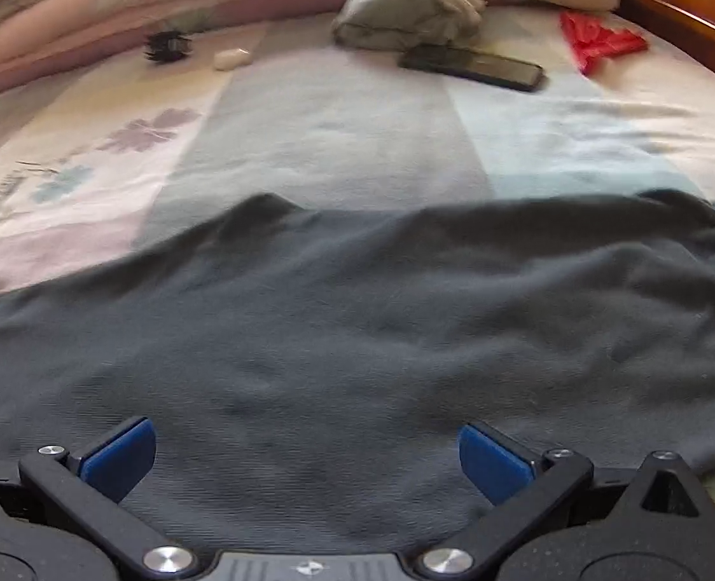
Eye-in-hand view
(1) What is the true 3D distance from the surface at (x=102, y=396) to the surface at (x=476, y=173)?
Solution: The distance is about 26.8 cm.
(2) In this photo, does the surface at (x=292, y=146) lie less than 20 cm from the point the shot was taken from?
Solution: No
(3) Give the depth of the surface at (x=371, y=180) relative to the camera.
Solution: Somewhere near 31.7 cm.
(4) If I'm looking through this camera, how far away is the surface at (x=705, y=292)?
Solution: The camera is 19.7 cm from the surface at (x=705, y=292).
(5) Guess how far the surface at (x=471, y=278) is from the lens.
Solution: It's roughly 23.1 cm from the lens.
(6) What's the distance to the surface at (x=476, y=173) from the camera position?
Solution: 31.6 cm, roughly.
